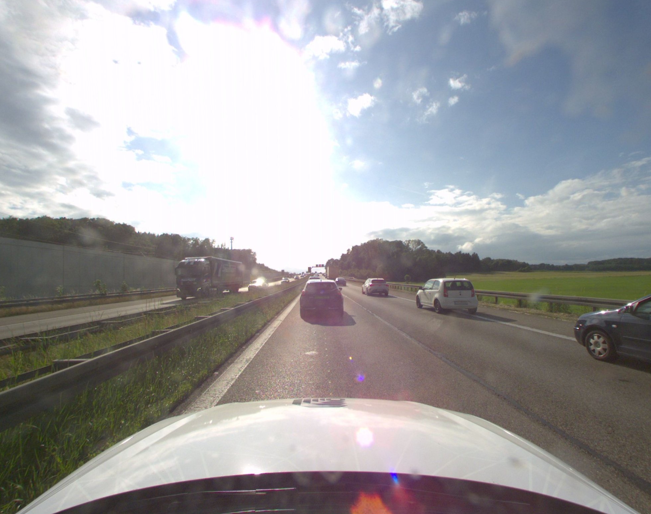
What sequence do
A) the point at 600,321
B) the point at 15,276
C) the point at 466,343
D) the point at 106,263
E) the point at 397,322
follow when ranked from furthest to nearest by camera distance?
1. the point at 106,263
2. the point at 15,276
3. the point at 397,322
4. the point at 466,343
5. the point at 600,321

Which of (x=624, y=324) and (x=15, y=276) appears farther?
(x=15, y=276)

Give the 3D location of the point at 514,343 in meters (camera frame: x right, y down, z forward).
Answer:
(4.27, 1.95, 7.36)

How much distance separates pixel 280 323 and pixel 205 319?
4103mm

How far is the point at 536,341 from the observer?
24.9 feet

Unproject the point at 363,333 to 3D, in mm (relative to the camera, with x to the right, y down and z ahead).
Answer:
(1018, 2064, 8699)

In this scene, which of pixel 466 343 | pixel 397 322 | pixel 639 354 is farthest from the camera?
pixel 397 322

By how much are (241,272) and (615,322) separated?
4192 cm

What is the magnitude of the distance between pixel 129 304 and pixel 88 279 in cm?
1329

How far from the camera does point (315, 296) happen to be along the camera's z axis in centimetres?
1241

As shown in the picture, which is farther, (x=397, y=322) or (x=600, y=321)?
(x=397, y=322)

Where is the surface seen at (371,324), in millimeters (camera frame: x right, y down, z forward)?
(1482, 2166, 10451)

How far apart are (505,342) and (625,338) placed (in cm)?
234

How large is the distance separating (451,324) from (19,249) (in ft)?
112

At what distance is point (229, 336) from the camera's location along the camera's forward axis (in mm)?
7163

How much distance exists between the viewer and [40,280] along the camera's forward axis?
2839 cm

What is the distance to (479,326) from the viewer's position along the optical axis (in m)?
9.87

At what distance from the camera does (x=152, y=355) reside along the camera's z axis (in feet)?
14.3

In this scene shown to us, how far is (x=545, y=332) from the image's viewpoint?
8881mm

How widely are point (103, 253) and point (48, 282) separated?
27.8ft

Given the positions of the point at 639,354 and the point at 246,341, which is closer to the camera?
the point at 639,354

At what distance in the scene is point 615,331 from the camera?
5.61 metres

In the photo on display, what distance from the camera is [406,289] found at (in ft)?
113
